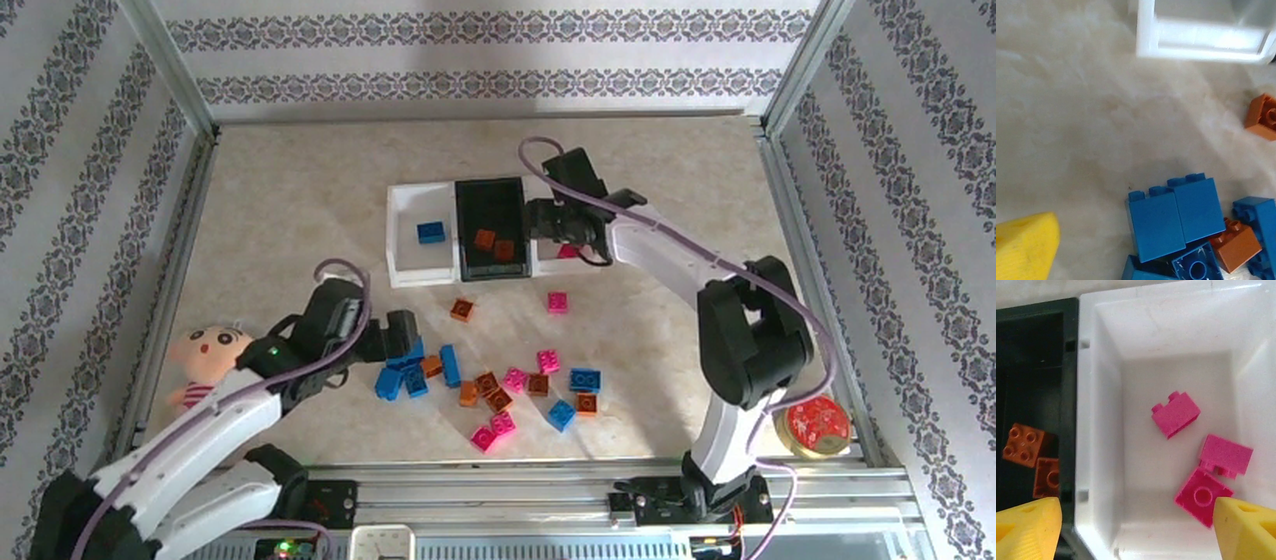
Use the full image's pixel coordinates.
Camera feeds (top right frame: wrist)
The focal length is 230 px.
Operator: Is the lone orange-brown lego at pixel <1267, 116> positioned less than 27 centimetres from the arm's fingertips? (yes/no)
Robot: Yes
